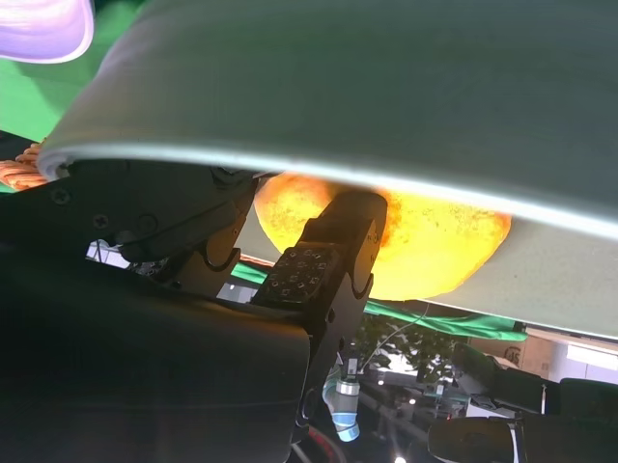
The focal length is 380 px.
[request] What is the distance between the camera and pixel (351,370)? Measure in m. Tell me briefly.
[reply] Maybe 1.175 m.
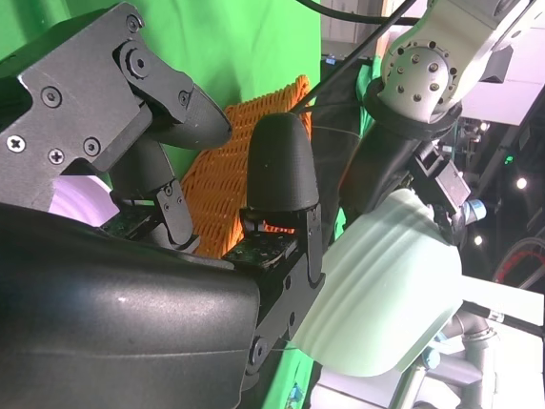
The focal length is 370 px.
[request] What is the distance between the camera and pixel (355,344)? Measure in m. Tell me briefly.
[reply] Maybe 0.285 m.
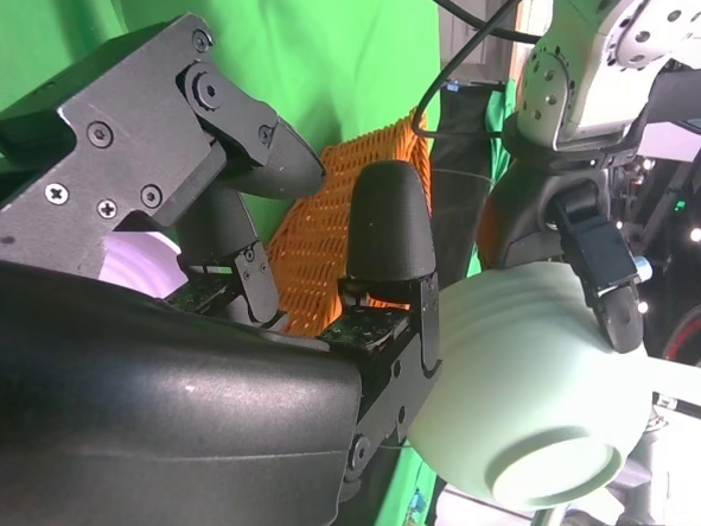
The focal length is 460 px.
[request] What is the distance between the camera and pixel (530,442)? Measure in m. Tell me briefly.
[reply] Maybe 0.256 m.
